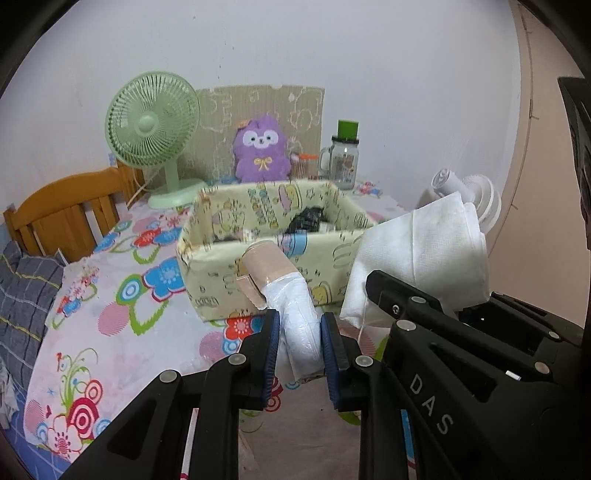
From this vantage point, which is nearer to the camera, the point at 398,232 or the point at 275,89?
the point at 398,232

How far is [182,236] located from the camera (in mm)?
189

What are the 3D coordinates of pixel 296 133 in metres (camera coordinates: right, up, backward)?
(-0.006, 0.364, -0.597)

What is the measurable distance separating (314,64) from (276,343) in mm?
700

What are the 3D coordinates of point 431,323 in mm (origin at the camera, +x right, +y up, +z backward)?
(49, -24, -71)

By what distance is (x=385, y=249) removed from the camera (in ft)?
0.428

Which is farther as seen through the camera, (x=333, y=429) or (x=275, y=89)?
(x=275, y=89)

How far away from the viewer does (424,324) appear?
2.93 inches

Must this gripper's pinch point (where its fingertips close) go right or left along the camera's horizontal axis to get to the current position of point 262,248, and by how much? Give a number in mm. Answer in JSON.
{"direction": "left", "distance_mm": 24}

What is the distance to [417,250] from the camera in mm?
109

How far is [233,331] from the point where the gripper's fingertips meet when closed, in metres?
0.125

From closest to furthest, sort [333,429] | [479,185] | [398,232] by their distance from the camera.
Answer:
[398,232] → [333,429] → [479,185]

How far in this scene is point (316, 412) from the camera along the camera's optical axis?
0.162 m

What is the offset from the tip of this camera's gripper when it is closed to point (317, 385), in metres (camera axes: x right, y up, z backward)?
(0.017, -0.080, -0.052)

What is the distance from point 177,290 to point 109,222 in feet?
1.974

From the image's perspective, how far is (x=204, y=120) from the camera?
517 mm

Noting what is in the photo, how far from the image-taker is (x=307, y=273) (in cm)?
21.0

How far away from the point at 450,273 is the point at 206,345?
0.724 feet

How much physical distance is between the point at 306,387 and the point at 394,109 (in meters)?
0.790

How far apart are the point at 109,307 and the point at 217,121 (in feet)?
1.788

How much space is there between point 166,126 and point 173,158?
0.265 ft

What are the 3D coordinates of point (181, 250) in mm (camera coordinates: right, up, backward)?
(-96, 6, -170)

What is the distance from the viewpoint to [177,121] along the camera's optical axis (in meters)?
0.339

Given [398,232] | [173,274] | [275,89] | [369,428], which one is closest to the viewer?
[369,428]

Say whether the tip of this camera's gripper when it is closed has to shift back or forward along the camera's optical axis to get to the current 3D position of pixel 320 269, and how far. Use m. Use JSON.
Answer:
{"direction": "forward", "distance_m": 0.080}

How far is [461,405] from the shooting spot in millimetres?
32

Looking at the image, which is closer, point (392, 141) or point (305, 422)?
point (305, 422)
